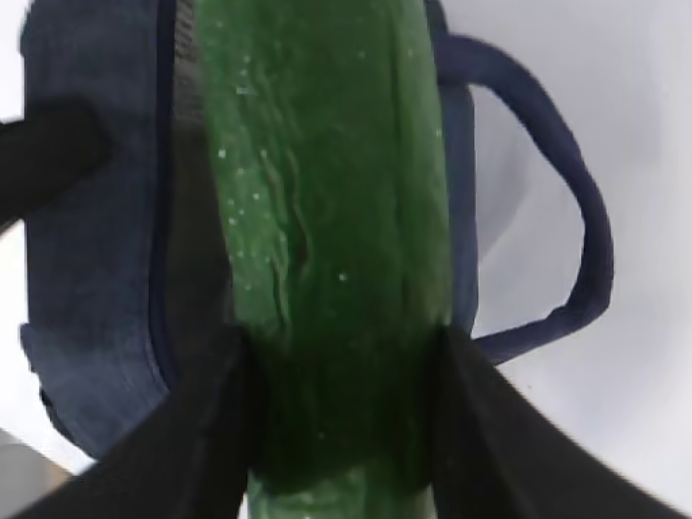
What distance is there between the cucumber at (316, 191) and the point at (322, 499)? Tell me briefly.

That's roughly 5.0 centimetres.

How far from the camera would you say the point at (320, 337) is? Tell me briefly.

It's about 10.3 centimetres away.

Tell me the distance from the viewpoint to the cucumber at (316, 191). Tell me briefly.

It's about 10.0 centimetres away.

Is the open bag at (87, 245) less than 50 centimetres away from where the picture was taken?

yes

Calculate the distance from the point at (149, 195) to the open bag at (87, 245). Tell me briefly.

About 3.4 centimetres apart.

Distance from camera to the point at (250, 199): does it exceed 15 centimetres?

no

